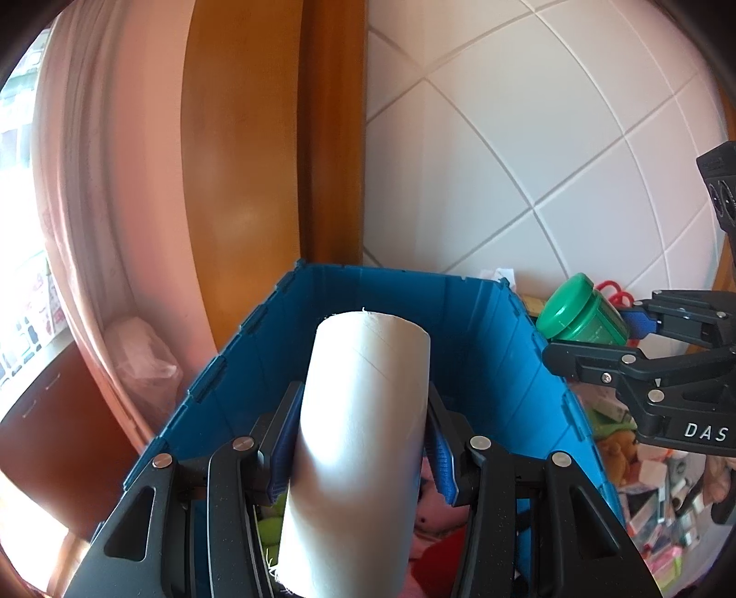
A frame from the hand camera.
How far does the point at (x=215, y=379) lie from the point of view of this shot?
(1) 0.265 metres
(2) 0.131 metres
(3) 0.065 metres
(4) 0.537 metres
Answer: 1
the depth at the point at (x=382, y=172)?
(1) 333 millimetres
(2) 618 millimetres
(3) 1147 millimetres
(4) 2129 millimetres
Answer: 2
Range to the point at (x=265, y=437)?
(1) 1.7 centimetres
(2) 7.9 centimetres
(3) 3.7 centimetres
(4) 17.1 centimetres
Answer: 2
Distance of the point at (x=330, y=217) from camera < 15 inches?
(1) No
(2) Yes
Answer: 1
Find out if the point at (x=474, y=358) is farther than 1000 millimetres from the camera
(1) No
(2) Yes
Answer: 1
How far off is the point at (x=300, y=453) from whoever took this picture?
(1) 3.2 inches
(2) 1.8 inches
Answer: 1
